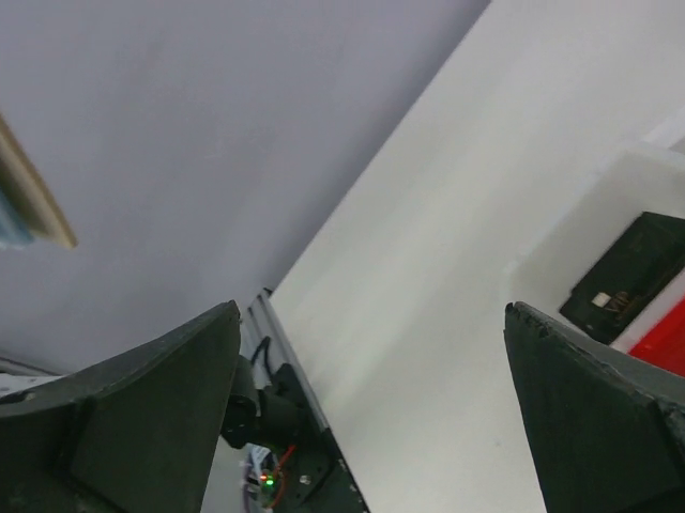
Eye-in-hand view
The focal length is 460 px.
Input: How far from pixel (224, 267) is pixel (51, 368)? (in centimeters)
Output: ~31.8 cm.
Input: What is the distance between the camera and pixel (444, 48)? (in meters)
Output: ~0.784 m.
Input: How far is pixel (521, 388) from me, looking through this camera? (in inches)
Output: ~5.0 in.
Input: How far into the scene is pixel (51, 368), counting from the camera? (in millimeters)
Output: ~787 mm.
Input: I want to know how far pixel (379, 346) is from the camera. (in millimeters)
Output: ~549 mm.
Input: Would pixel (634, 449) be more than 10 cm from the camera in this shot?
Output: Nope.
